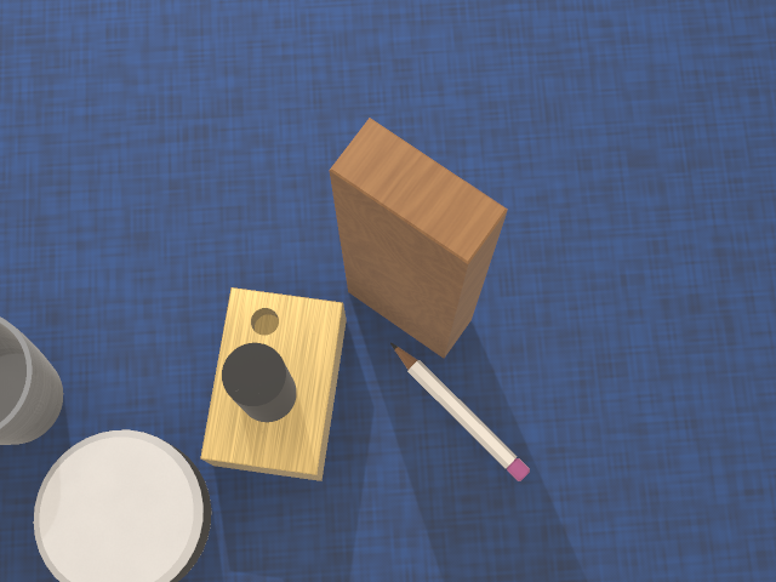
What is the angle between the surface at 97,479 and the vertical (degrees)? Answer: 90 degrees.
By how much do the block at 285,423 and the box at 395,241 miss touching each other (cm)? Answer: 1.3 centimetres.
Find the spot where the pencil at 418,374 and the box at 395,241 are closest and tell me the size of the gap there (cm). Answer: 0.9 centimetres.
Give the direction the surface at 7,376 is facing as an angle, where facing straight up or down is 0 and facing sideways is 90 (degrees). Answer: 0 degrees.
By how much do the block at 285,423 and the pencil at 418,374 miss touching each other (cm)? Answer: 2.6 centimetres.
